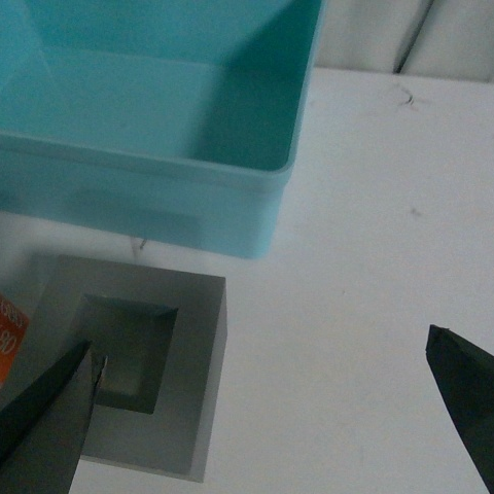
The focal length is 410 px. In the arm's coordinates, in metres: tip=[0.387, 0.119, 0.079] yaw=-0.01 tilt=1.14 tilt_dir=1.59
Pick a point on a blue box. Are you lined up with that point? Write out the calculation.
Blue box: pixel (140, 118)
Where the gripper would land if lowered straight down: (240, 457)
Error right in the picture ≈ -0.088 m
Error up in the picture ≈ 0.286 m
Picture right, in the arm's axes = (cos(yaw), sin(yaw)) = (cos(-0.01), sin(-0.01)) = (1.000, -0.010)
Picture up, in the arm's axes = (-sin(yaw), cos(yaw)) = (0.010, 1.000)
Move = error right · picture right + error up · picture up = -0.088 · (1.000, -0.010) + 0.286 · (0.010, 1.000) = (-0.085, 0.287) m
New position = tip + move = (0.387, 0.119) + (-0.085, 0.287) = (0.302, 0.406) m
Length of the move = √((-0.085)² + 0.287²) = 0.299 m
Lined up (within 0.02 m)? 0.299 ≥ 0.02, so no
